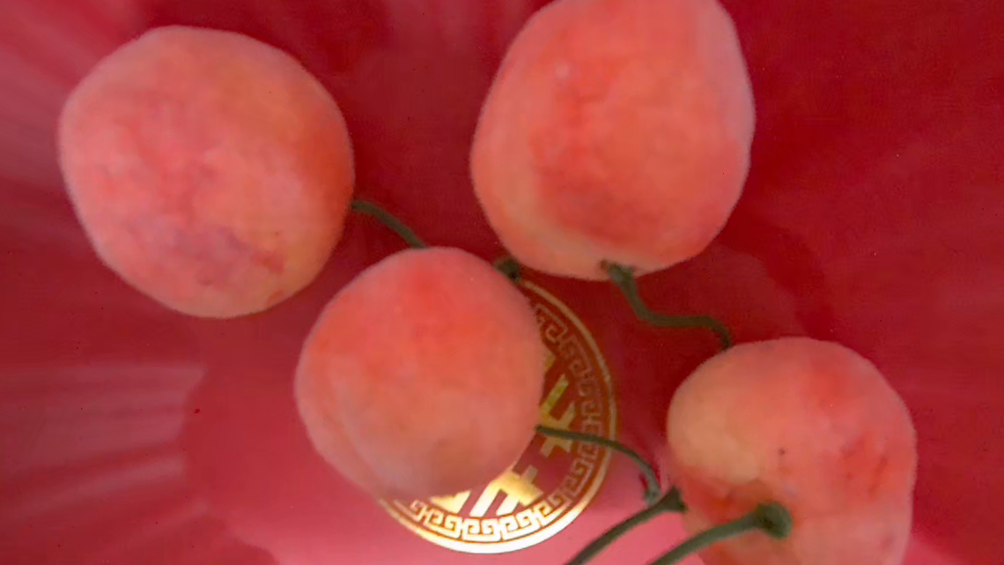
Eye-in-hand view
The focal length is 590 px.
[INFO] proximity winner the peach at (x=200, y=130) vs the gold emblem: The peach.
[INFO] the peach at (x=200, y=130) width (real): 4.1 cm.
